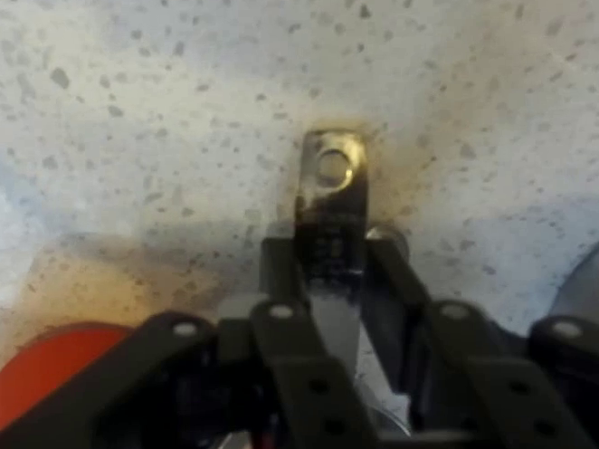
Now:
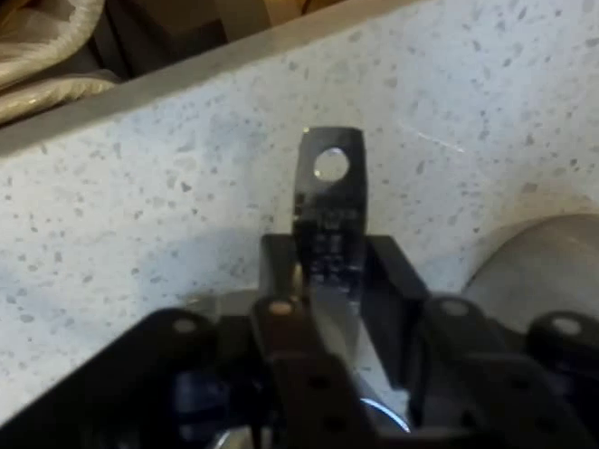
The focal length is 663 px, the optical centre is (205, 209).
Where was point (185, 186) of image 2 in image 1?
[363, 11]
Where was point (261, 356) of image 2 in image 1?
on the gripper
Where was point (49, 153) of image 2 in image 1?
out of view
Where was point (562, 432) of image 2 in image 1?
on the gripper
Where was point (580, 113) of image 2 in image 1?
out of view
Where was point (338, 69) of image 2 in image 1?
out of view
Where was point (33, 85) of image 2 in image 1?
out of view
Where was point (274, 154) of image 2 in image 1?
[484, 8]
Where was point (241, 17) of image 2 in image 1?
out of view
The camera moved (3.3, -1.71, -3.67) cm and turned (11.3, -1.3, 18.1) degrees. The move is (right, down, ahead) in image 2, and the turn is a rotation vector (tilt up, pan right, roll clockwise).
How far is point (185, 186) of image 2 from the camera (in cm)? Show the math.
In image 1: (363, 11)
Lens distortion: small
With the camera's turn undone = (363, 11) rotated by (-11.3, 1.3, -18.1) degrees = (325, 105)
Parallax in x = 325 - 185 = 140 px
Pixels from centre = 325 - 205 = 120 px
Depth = (focal length · move right - pixels from centre · move ahead) / parallax = (663 · 3.3 - 120 · (-3.67)) / 140 = (2187.9 - (-440.4)) / 140 = 2628.3 / 140 = 18.8 cm
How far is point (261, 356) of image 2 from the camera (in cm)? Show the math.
In image 1: it moves with the camera, so can't triangulate
Depth ≈ 11.1 cm
